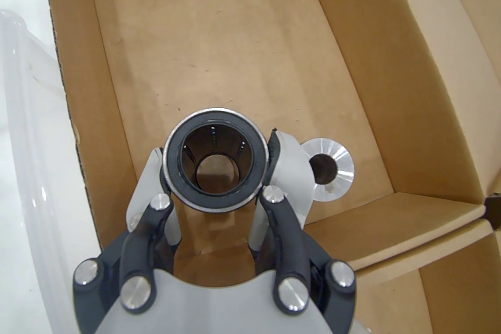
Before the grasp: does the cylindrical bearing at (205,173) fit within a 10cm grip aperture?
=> yes
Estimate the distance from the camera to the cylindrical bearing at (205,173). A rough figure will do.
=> 17cm
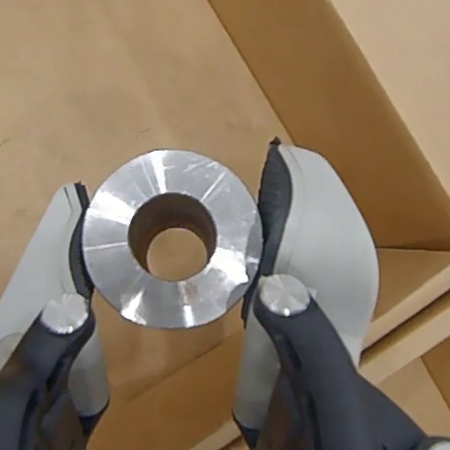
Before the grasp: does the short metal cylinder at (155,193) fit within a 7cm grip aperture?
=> yes
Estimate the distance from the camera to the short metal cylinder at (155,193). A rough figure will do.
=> 11cm
